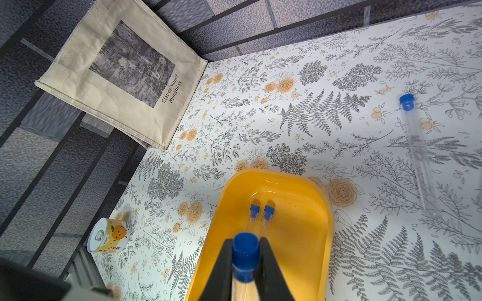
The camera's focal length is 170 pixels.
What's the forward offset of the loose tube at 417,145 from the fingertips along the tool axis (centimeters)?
14 centimeters.
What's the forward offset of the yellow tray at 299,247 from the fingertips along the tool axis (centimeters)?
10 centimeters.
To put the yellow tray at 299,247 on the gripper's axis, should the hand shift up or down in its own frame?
Down.
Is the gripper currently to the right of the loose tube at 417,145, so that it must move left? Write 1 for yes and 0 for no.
0
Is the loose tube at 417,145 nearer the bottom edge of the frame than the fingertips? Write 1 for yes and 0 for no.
0.
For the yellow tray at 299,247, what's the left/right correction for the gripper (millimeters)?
Right by 80 millimeters.
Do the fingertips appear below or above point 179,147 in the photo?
Below.
